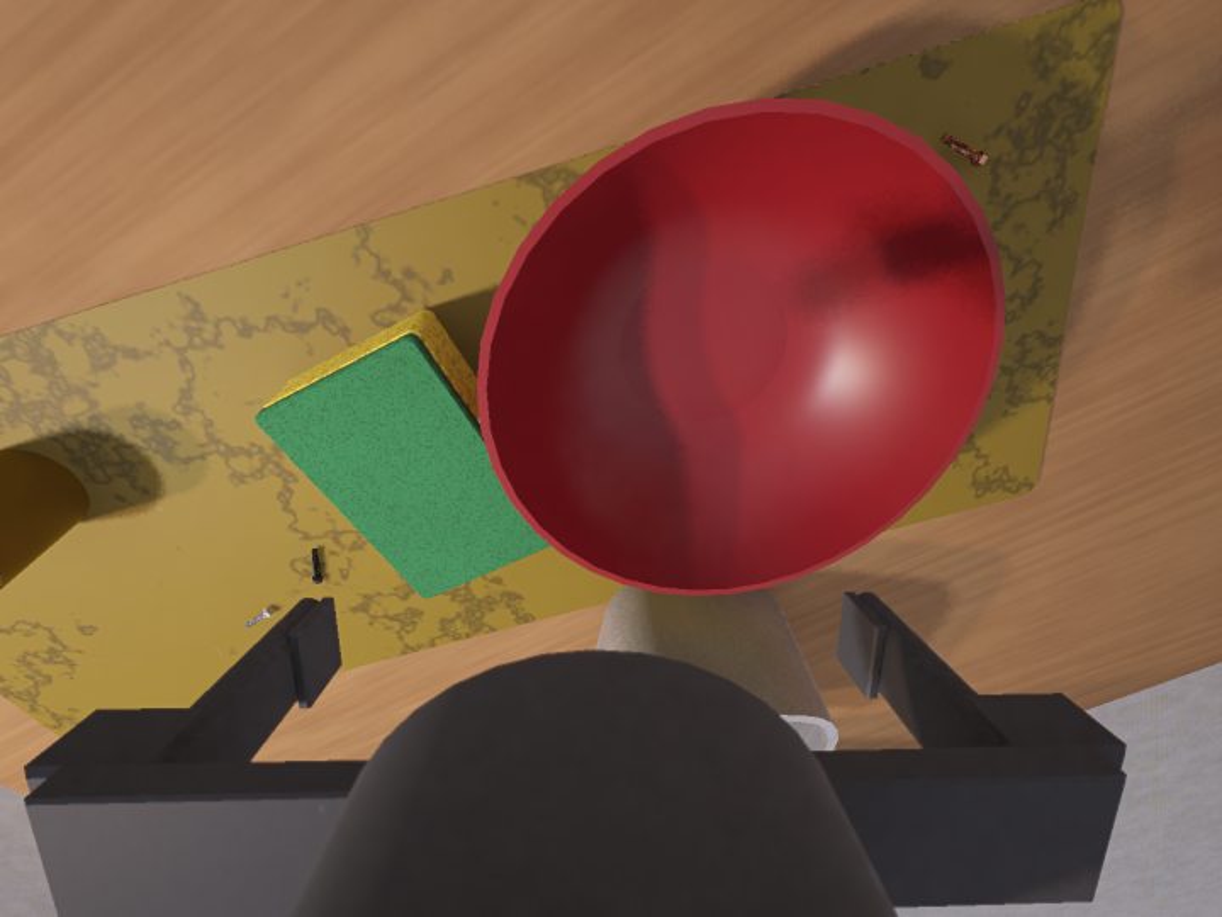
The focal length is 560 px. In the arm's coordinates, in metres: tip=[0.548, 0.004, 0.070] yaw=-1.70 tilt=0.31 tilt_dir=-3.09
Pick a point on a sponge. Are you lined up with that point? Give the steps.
Sponge: at (404, 455)
Going straight down, the gripper lands at: (574, 387)
Offset right in the image ≈ -0.066 m
Offset up in the image ≈ -0.018 m
Image right, in the arm's axes = (cos(yaw), sin(yaw)) = (cos(-1.70), sin(-1.70)) = (-0.129, -0.992)
Image up, in the arm's axes = (-sin(yaw), cos(yaw)) = (0.992, -0.129)
Move = offset right × image right + offset up × image up = -0.066 × (-0.129, -0.992) + (-0.018) × (0.992, -0.129) = (-0.009, 0.068) m
Goal = tip + move = (0.548, 0.004) + (-0.009, 0.068) = (0.539, 0.072) m
Length of the move = √((-0.009)² + 0.068²) = 0.069 m
Lined up (within 0.02 m)? 0.069 ≥ 0.02, so no
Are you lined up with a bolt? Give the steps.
Bolt: at (316, 568)
Going straight down, the gripper lands at: (574, 387)
Offset right in the image ≈ -0.129 m
Offset up in the image ≈ -0.098 m
Image right, in the arm's axes = (cos(yaw), sin(yaw)) = (cos(-1.70), sin(-1.70)) = (-0.129, -0.992)
Image up, in the arm's axes = (-sin(yaw), cos(yaw)) = (0.992, -0.129)
Move = offset right × image right + offset up × image up = -0.129 × (-0.129, -0.992) + (-0.098) × (0.992, -0.129) = (-0.081, 0.141) m
Goal = tip + move = (0.548, 0.004) + (-0.081, 0.141) = (0.467, 0.145) m
Length of the move = √((-0.081)² + 0.141²) = 0.163 m
Lined up (within 0.02 m)? 0.163 ≥ 0.02, so no
